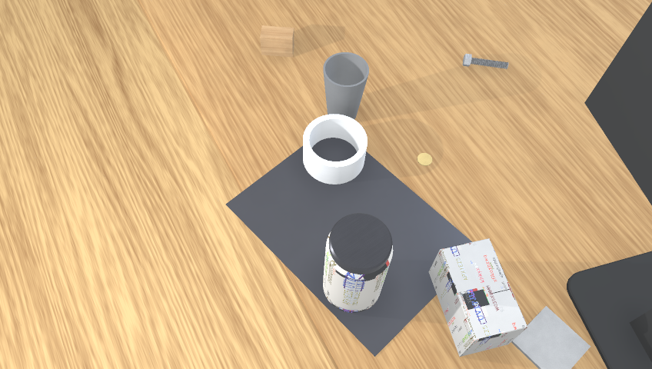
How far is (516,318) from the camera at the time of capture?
672 mm

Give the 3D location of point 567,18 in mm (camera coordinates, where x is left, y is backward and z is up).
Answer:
(-446, -1049, 307)

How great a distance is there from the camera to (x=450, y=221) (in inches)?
32.41

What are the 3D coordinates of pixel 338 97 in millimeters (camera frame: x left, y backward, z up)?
(-19, -838, 129)

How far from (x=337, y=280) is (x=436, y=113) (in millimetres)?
382

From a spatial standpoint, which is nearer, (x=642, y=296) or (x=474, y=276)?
(x=474, y=276)

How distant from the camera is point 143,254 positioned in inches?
60.18

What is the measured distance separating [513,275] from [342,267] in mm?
284

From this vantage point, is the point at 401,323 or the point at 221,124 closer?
the point at 401,323

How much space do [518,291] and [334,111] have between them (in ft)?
1.22

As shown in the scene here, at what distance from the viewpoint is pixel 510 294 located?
687mm

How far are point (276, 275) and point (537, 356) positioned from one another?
88.4 centimetres

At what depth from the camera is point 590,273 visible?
0.78m

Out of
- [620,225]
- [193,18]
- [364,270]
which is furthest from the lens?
[193,18]

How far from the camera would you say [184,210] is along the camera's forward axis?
1.60m

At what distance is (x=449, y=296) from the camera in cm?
71.5

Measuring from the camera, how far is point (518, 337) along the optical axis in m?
0.73
